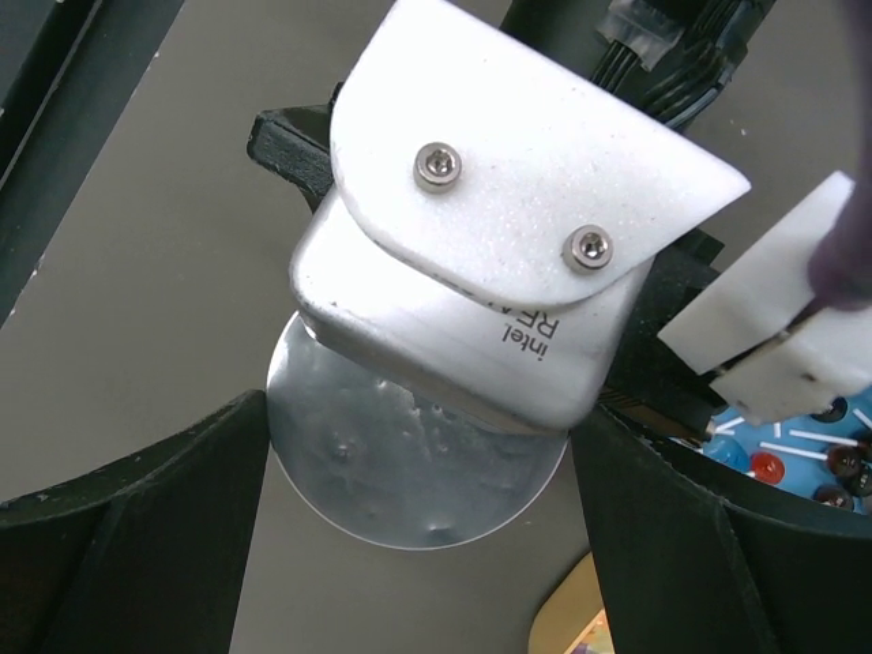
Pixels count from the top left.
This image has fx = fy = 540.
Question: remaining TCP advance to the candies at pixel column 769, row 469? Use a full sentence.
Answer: Projected onto the approach axis, the distance from the fingertips to the candies at pixel column 769, row 469 comes to 1.0 inches.

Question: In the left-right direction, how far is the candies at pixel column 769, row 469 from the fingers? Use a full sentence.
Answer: Measured left/right from the fingertips, the candies at pixel column 769, row 469 sit 6.1 inches to the right.

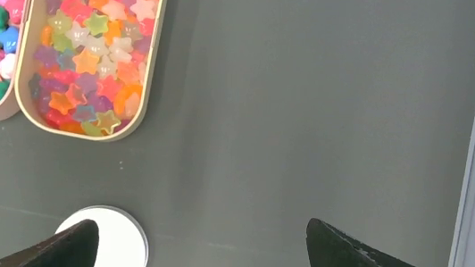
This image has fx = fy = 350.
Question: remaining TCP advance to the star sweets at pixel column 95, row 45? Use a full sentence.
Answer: Projected onto the approach axis, the distance from the fingertips to the star sweets at pixel column 95, row 45 comes to 7.8 inches.

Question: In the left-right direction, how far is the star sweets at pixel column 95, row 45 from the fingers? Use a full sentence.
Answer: Measured left/right from the fingertips, the star sweets at pixel column 95, row 45 sit 3.7 inches to the left.

